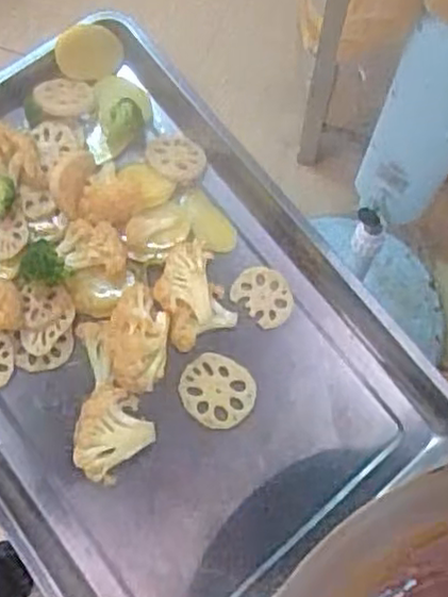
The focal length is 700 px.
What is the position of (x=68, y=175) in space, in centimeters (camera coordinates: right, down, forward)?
(-14.7, -11.6, 64.9)

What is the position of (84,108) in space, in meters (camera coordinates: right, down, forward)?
(-0.144, -0.196, 0.698)

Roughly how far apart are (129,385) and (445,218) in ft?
2.580

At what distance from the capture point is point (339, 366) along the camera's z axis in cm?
70.7

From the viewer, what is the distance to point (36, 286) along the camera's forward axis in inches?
26.31

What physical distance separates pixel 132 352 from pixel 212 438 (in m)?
0.121

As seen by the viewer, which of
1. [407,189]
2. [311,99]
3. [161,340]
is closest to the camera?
[161,340]

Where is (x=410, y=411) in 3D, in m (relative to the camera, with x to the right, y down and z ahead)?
(0.173, 0.100, 0.702)

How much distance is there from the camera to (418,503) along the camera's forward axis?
54.5 cm

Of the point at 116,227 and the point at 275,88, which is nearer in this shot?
the point at 116,227

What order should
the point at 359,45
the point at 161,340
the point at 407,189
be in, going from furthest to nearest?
the point at 359,45
the point at 407,189
the point at 161,340

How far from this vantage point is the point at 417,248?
1.296 m

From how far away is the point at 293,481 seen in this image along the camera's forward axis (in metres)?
0.707

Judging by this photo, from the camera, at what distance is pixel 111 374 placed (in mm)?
678

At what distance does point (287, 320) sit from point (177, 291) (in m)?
0.116

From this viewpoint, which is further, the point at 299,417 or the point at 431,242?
the point at 431,242

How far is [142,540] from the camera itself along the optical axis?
2.261ft

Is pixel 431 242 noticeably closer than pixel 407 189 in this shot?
No

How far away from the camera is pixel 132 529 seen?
689 mm

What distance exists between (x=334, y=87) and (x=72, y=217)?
0.670 meters

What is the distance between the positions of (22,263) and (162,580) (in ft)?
1.017

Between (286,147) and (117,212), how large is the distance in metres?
0.732

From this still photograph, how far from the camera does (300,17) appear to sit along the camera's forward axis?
1.103 meters
